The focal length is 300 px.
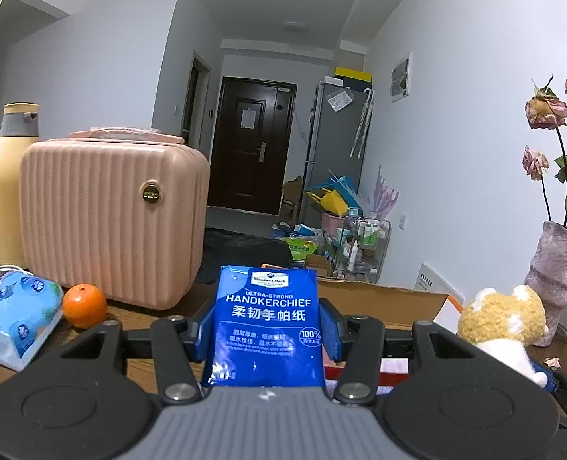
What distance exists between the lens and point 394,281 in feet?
5.83

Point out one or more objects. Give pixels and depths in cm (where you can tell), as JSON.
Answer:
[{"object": "dark blue plastic handkerchief packet", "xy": [266, 324], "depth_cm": 12.7}, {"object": "dark brown wooden table", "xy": [142, 316], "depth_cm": 38.6}, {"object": "tall cream bottle", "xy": [7, 189]}, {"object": "light blue soft tissue pack", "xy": [11, 320]}, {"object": "grey cabinet", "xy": [333, 132], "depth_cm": 284.6}, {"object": "dark wooden door", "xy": [252, 144], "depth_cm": 454.5}]

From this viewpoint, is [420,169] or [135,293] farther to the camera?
[420,169]

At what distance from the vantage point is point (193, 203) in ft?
1.30

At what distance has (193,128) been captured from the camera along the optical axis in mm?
3726

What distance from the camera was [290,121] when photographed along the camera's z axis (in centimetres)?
445.1

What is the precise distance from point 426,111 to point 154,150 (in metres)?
1.69

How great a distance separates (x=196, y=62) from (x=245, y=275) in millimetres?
3825

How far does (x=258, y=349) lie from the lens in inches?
4.62

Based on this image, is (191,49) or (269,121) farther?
(269,121)

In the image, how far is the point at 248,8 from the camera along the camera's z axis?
2.80 m

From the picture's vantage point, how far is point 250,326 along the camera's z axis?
4.94 inches

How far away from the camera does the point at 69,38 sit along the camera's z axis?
2.05 meters

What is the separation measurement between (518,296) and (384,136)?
238.1cm

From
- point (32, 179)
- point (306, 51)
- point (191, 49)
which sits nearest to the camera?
point (32, 179)

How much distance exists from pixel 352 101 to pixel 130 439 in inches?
122.55

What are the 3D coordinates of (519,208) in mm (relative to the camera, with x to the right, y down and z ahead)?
(790, -72, 762)

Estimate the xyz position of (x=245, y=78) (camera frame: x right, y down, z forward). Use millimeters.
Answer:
(-582, -2382, 4240)
